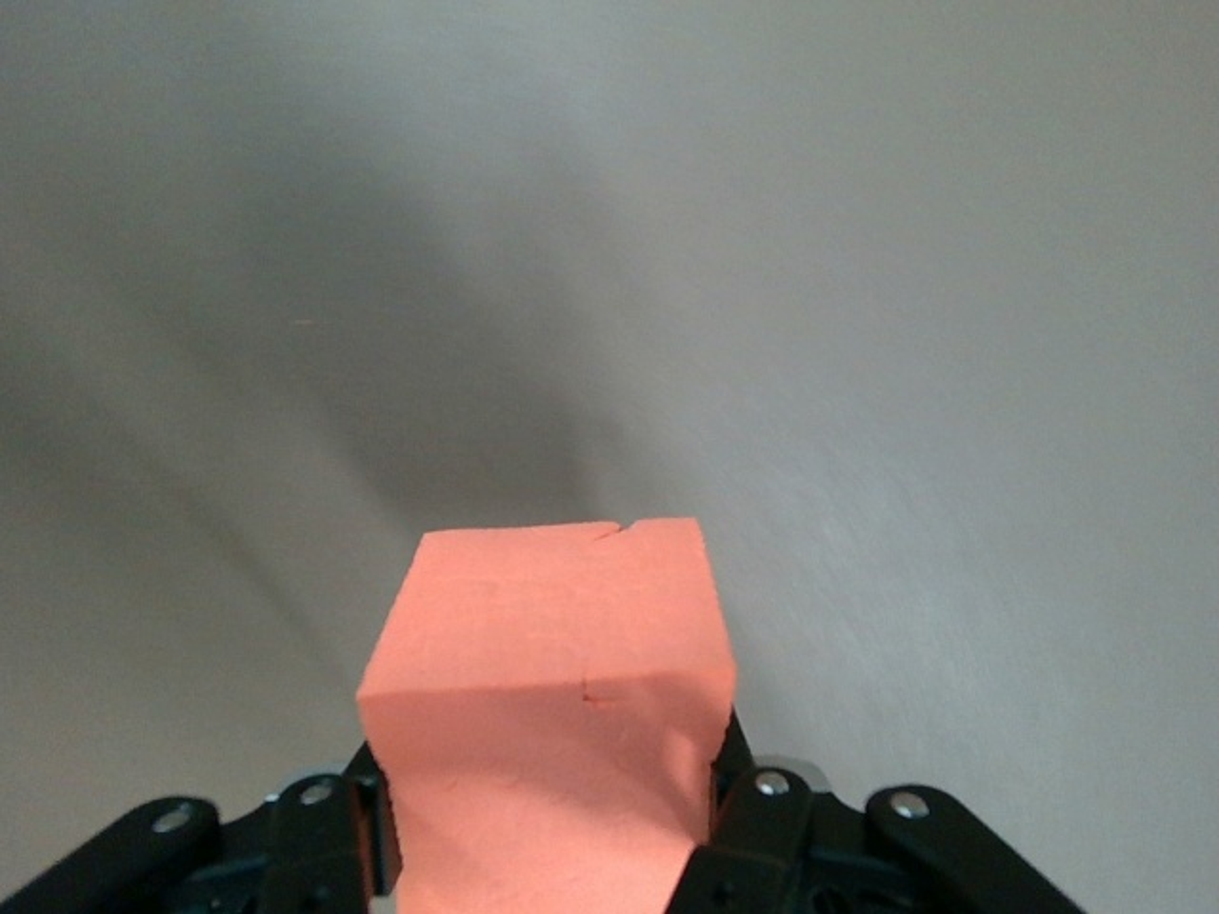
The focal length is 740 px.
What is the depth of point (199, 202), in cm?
25.7
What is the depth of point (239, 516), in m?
0.27
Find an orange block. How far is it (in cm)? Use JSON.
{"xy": [543, 695], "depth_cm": 11.7}
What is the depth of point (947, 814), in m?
0.10
